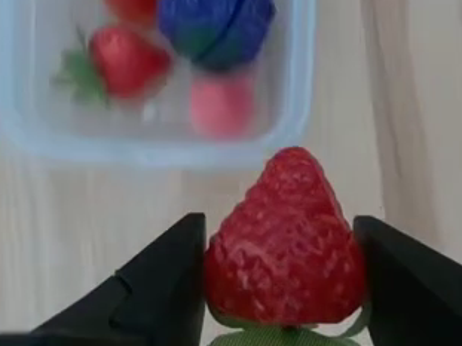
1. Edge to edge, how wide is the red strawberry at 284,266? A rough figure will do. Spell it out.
three centimetres
